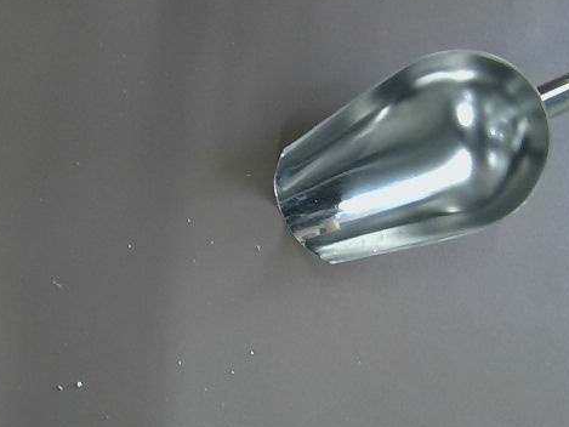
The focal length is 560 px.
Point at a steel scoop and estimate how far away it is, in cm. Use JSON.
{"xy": [436, 153], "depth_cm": 30.0}
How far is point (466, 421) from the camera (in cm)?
33.7
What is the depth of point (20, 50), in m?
0.317
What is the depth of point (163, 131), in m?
0.322
